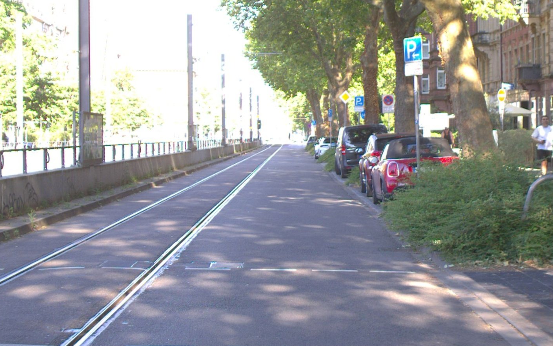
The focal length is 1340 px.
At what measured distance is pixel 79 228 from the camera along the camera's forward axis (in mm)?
21101

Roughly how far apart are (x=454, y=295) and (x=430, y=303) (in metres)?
0.65

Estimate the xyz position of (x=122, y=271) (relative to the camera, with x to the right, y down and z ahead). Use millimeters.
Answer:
(-1577, 1003, 13757)

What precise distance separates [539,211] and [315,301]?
4.50 metres

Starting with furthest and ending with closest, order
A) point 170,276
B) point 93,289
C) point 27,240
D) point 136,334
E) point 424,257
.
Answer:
point 27,240, point 424,257, point 170,276, point 93,289, point 136,334

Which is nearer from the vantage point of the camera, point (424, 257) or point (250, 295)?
point (250, 295)

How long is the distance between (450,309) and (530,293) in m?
1.14

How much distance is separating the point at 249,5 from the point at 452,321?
6241 cm

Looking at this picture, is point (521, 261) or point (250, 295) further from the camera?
point (521, 261)

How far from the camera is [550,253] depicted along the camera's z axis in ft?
48.6

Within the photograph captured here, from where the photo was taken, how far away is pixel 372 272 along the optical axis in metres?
14.3

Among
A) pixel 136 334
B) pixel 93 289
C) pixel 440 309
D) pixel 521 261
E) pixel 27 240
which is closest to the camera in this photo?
pixel 136 334

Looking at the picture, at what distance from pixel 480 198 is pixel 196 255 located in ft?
11.6

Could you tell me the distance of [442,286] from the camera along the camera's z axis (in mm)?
12946

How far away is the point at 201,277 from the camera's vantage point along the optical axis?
13.6 meters

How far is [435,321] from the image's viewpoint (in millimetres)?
10414

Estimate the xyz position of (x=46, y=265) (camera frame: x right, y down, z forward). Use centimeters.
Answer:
(-250, 99, 1463)

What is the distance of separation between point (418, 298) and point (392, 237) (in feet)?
26.9

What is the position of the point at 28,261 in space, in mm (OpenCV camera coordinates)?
(-2806, 988, 15210)

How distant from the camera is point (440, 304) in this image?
11.6 meters

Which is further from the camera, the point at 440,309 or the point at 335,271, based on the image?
the point at 335,271

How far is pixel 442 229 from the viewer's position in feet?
54.2

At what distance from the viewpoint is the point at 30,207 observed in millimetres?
22581
